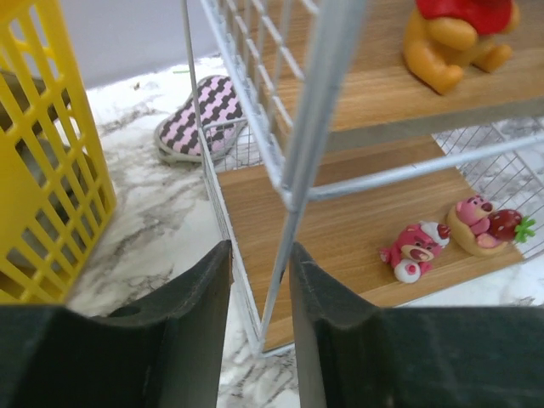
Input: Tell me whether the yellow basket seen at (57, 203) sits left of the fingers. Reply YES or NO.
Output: YES
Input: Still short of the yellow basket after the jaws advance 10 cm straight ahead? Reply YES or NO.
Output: NO
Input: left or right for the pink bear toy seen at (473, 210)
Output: right
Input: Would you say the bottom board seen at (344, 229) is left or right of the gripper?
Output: right
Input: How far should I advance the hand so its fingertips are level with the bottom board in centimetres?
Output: 12.3 cm
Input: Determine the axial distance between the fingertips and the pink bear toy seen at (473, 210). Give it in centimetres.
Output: 12.9 cm
